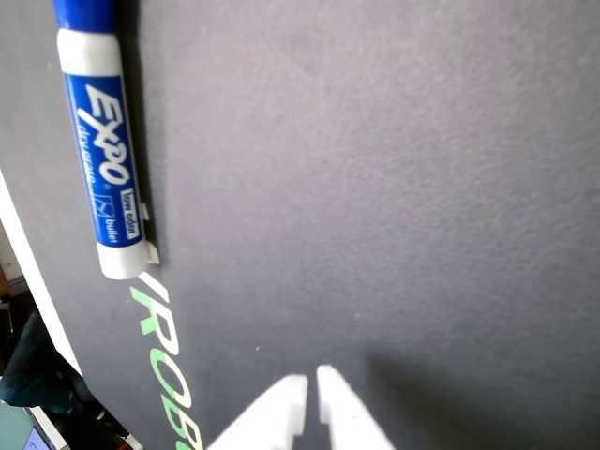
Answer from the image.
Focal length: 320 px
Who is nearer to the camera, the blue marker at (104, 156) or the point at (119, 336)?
The blue marker at (104, 156).
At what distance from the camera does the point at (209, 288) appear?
5.1 in.
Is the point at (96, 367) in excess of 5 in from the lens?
Yes.
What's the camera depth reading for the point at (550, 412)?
2.6 in.
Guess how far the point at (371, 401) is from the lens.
3.8 in.
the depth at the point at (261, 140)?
3.4 in.
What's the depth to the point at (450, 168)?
2.4 in.
